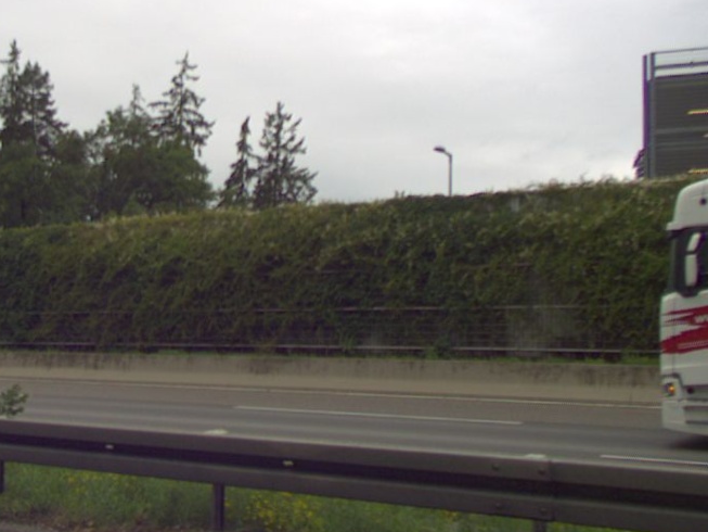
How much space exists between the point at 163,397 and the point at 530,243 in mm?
9794

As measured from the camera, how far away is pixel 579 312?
27.3 meters

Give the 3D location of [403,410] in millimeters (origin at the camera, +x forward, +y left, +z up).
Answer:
(24586, -1023, -3072)

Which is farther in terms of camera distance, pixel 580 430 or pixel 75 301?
pixel 75 301

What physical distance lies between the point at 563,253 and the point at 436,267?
304 centimetres

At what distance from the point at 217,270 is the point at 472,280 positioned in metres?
7.48

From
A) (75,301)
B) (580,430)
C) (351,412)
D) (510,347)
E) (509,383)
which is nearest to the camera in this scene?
(580,430)

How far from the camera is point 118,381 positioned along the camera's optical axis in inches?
1212

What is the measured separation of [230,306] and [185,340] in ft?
5.57

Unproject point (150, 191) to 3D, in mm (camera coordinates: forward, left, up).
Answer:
(74733, 13947, 5081)

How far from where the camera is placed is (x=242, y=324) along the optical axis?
103 feet

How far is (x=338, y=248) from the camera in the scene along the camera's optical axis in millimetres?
29818

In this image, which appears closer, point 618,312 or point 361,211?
point 618,312

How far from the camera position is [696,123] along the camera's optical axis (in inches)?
2388

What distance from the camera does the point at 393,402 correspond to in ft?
88.0

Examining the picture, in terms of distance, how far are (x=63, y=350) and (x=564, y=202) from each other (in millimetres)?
16045

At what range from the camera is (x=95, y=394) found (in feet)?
96.8

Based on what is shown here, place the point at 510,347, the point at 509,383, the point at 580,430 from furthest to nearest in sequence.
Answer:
1. the point at 510,347
2. the point at 509,383
3. the point at 580,430

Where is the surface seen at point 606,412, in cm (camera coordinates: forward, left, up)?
(2433, -500, -295)

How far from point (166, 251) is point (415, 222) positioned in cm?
775

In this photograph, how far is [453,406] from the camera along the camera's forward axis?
25659mm

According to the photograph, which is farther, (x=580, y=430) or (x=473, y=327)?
(x=473, y=327)

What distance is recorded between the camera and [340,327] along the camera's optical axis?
30.1m
